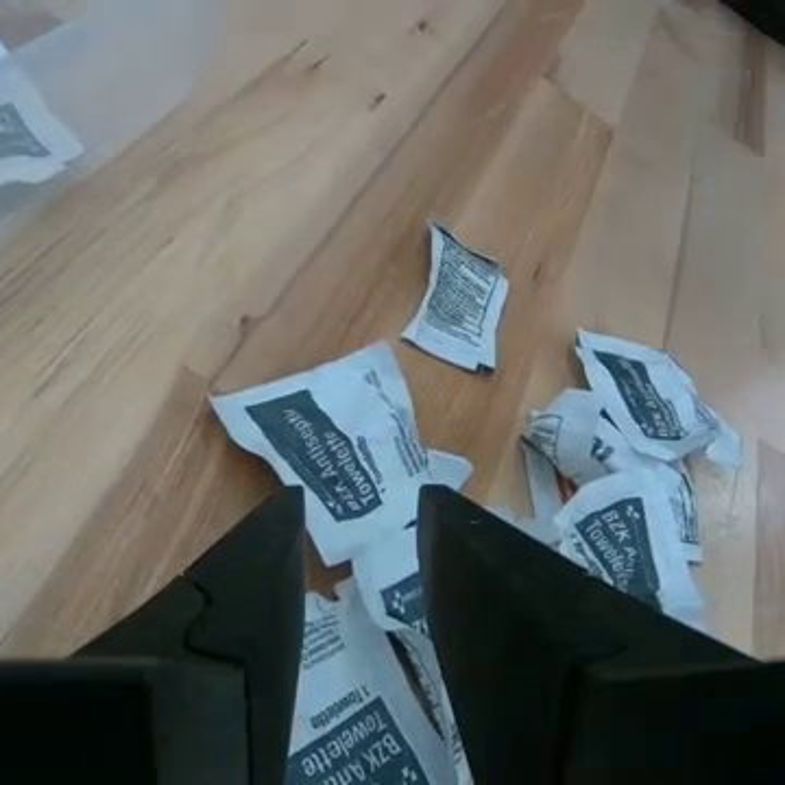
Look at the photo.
Looking at a see-through print of this image from behind, is the white packet near (454, 325) to the right or left of the small packet near (668, 421)?
Answer:
right
If the small packet near (668, 421) were dragged vertically to the bottom of the photo, would the bottom-left quarter contain it?
Answer:
no
